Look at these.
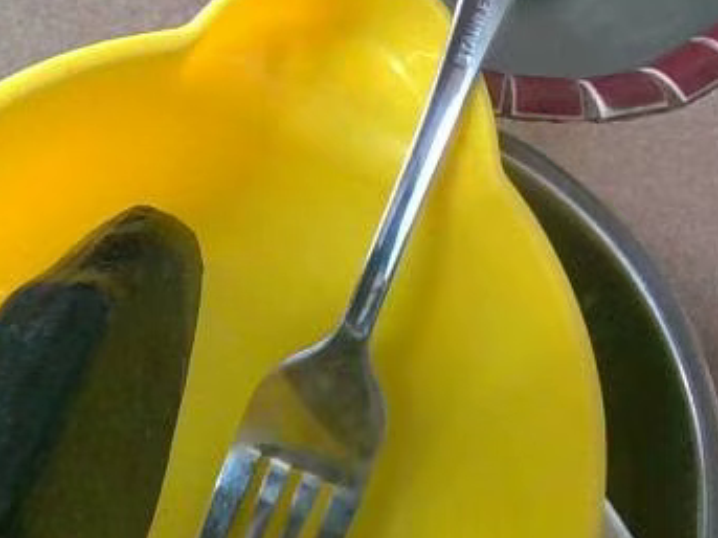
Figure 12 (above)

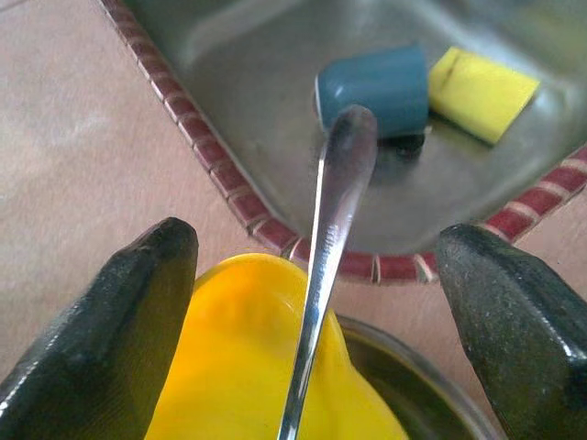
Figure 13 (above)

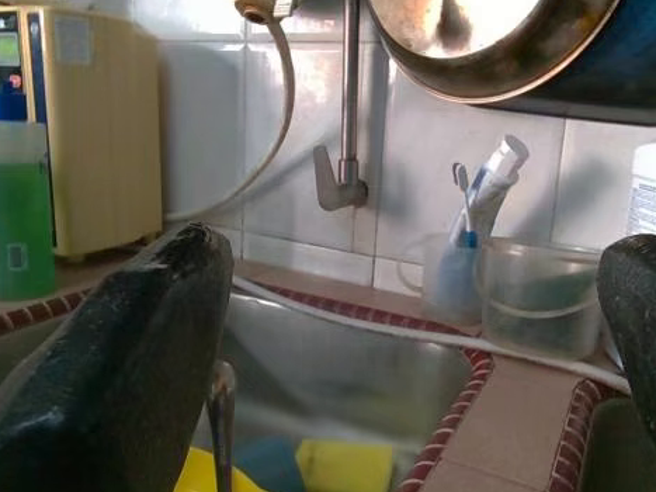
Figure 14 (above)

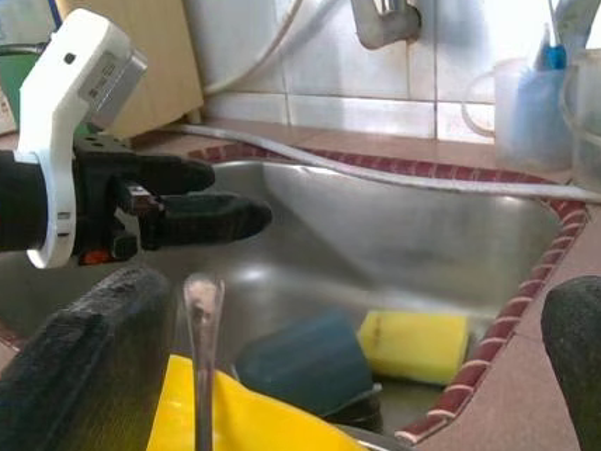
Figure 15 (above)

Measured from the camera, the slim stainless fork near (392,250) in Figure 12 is 14.1 cm away.
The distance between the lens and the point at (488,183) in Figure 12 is 14.3 cm.
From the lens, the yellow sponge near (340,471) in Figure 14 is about 55.2 cm away.
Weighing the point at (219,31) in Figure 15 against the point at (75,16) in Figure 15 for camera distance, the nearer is the point at (75,16) in Figure 15.
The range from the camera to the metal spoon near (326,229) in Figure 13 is 10.4 cm.
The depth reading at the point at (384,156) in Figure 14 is 63.9 cm.
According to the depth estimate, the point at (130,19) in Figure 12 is 20.7 cm from the camera.
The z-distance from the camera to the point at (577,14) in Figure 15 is 39.5 cm.
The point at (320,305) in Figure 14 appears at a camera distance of 61.8 cm.
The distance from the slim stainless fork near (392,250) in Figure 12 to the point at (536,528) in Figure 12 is 4.9 cm.
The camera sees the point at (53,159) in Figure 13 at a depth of 21.1 cm.
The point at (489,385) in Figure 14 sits 44.5 cm from the camera.
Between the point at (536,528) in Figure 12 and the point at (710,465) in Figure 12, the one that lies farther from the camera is the point at (710,465) in Figure 12.
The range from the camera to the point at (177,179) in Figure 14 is 79.7 cm.
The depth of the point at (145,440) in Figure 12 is 8.2 cm.
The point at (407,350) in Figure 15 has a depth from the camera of 48.5 cm.
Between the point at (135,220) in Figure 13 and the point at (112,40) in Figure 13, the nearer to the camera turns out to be the point at (135,220) in Figure 13.
